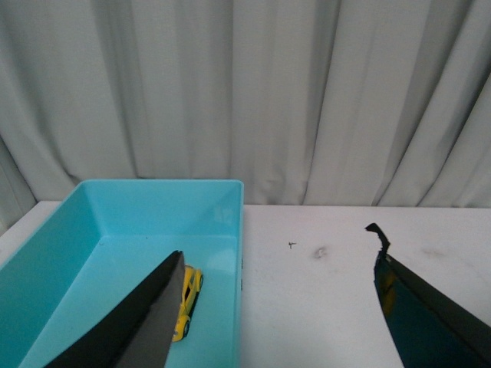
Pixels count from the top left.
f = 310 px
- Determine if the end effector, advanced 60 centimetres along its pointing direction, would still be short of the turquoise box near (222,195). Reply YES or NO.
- NO
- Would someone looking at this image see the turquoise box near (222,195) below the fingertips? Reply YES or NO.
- NO.
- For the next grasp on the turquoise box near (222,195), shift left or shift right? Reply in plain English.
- In the photo, the turquoise box near (222,195) is found to the left of the gripper.
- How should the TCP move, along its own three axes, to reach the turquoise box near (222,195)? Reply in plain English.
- In the end effector's own frame, reaching the turquoise box near (222,195) takes a move of 4.2 centimetres to the left, 17.0 centimetres down and 31.5 centimetres forward.
